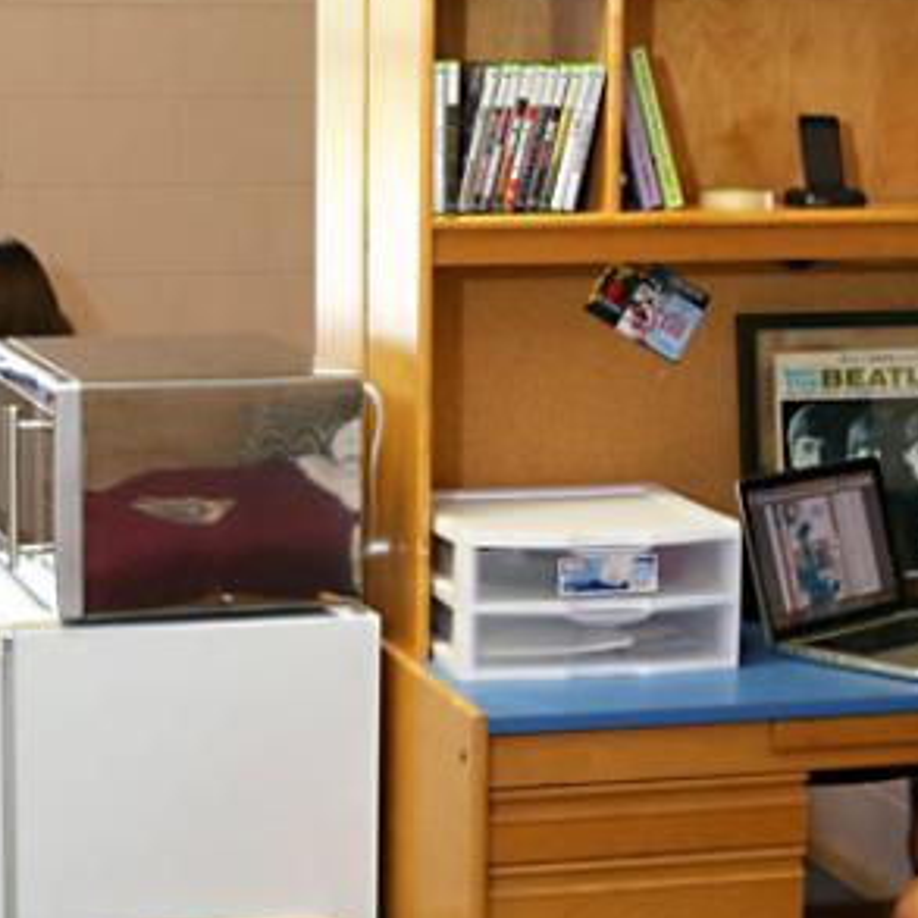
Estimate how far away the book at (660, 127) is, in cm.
381.8
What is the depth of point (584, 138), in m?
3.750
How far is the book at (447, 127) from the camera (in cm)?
371.1
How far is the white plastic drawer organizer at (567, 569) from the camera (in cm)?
374.2
